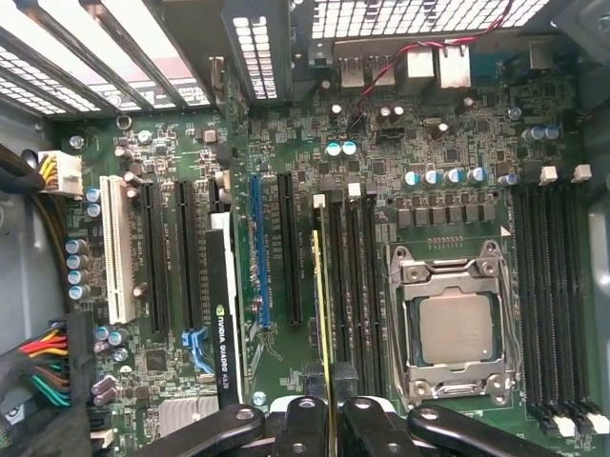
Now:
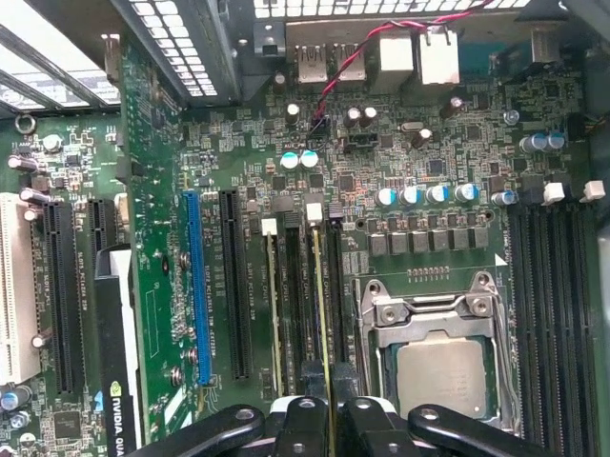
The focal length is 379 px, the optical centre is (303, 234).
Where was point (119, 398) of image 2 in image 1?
[223, 316]
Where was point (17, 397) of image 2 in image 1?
[120, 335]
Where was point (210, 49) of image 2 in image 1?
[281, 65]
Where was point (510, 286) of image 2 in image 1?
[513, 252]
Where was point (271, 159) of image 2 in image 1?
[317, 149]
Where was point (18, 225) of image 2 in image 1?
[121, 201]
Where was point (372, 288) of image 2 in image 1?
[399, 253]
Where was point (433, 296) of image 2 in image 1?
[449, 260]
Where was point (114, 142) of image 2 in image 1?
[193, 135]
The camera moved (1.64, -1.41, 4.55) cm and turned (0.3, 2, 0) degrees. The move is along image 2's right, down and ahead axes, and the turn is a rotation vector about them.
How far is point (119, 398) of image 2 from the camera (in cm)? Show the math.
Match in image 1: (223, 316)
Lens distortion: small
Without the rotation = (223, 316) rotated by (-0.3, -2, 0) degrees = (209, 319)
Disparity in x = 209 - 119 = 90 px
Pixels from centre = 209 - 303 = -94 px
Depth = (focal length × move right - pixels from centre × move ahead) / disparity = (379 × 1.64 - (-94) × 4.55) / 90 = (621.56 - (-427.7)) / 90 = 1049.26 / 90 = 11.7 cm
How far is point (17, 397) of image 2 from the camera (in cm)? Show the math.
Match in image 1: (120, 335)
Lens distortion: small
Without the rotation = (120, 335) rotated by (-0.3, -2, 0) degrees = (103, 339)
Disparity in x = 103 - 17 = 86 px
Pixels from centre = 103 - 303 = -200 px
Depth = (focal length × move right - pixels from centre × move ahead) / disparity = (379 × 1.64 - (-200) × 4.55) / 86 = (621.56 - (-910)) / 86 = 1531.56 / 86 = 17.8 cm
